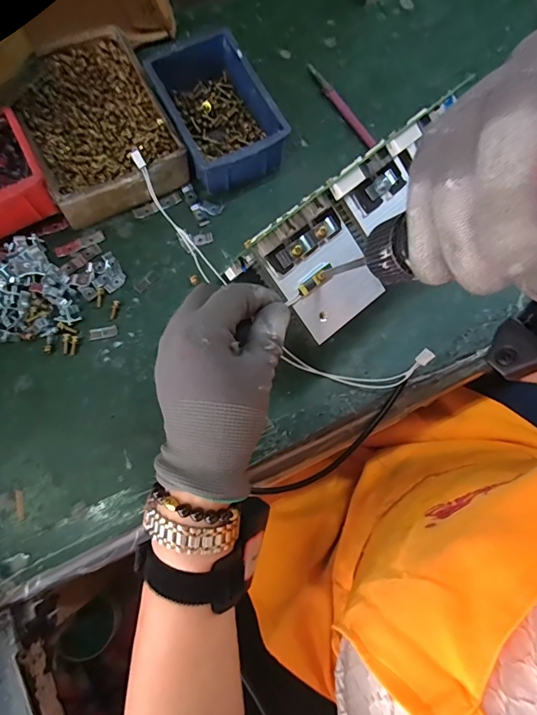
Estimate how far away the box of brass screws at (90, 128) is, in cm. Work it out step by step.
Opposite edges: (56, 41), (132, 208)
Real span ≈ 18.4 cm
Span in the image = sqrt((132 - 56)^2 + (208 - 41)^2) = 183 px
Focal length ≈ 430 px
Distance = focal length * real span / span in the image = 430 * 18.4 / 183 = 43.2 cm
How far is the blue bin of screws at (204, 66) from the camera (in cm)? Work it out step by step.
Opposite edges: (189, 39), (256, 181)
Real span ≈ 15.7 cm
Span in the image = sqrt((256 - 189)^2 + (181 - 39)^2) = 157 px
Distance = focal length * real span / span in the image = 430 * 15.7 / 157 = 43.0 cm
